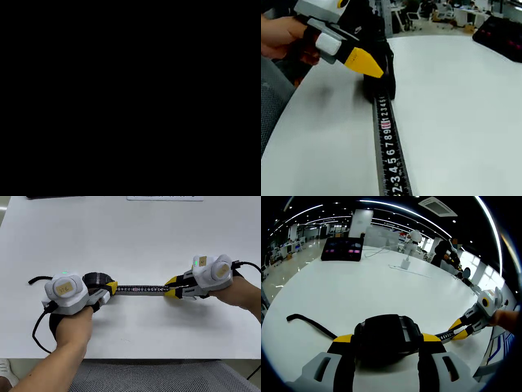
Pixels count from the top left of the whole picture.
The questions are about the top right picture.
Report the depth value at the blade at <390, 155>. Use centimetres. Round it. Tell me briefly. Its depth is about 14 cm.
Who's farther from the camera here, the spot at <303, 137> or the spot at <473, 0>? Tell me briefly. Probably the spot at <473, 0>.
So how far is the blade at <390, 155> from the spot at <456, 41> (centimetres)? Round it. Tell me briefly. Around 51 cm, point to point.
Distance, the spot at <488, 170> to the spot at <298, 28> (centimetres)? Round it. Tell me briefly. roughly 29 cm
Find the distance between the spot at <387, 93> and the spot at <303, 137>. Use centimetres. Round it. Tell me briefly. 14 cm
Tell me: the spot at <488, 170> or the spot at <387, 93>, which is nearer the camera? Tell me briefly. The spot at <488, 170> sits closer.
